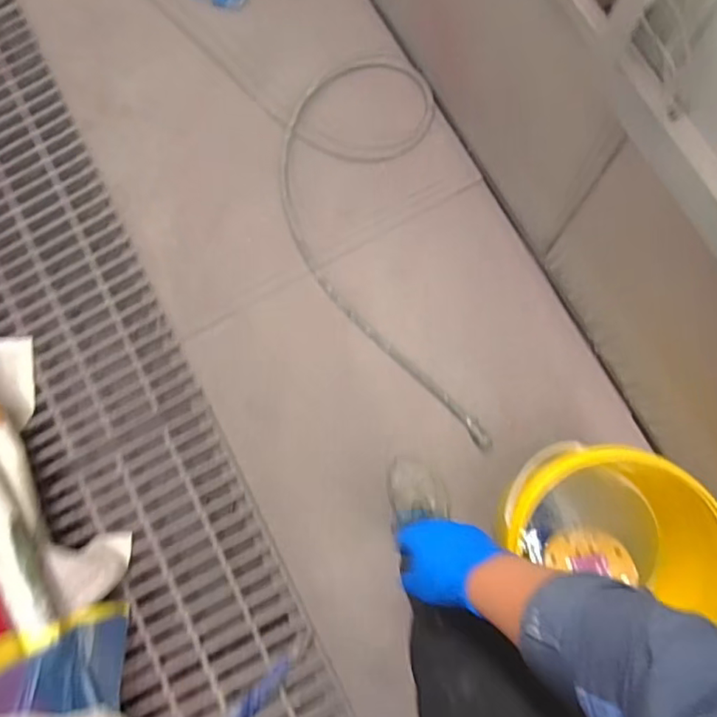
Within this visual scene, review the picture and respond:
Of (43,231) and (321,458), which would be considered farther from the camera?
(43,231)

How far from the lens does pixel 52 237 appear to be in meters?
1.30

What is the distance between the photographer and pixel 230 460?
1.19 metres

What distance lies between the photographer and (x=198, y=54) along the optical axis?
1.33 m

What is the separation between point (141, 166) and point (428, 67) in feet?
2.25

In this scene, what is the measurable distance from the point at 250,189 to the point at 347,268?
0.928 feet

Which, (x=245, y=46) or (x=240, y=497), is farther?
(x=245, y=46)

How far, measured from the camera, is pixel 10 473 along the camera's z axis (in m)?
1.02

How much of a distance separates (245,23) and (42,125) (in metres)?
0.55

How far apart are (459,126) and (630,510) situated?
855mm

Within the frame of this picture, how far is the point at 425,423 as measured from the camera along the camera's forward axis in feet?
3.72

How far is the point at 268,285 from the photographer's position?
122.0 centimetres

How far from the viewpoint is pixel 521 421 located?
1.14 metres

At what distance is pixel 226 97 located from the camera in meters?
1.31

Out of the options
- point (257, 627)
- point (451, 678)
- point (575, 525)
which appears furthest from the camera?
point (257, 627)

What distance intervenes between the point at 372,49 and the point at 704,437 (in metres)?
1.05

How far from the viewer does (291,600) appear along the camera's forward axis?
1135 millimetres

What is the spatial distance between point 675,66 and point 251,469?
3.198ft

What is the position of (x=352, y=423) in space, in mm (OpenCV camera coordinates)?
(-11, 134, 1169)

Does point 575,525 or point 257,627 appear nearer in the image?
point 575,525

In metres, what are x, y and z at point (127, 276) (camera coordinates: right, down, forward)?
(-0.525, -0.187, 1.280)

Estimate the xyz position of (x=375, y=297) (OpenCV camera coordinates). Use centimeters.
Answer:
(3.8, -13.3, 122.9)

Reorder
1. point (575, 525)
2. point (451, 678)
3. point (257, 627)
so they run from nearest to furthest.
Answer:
point (451, 678), point (575, 525), point (257, 627)
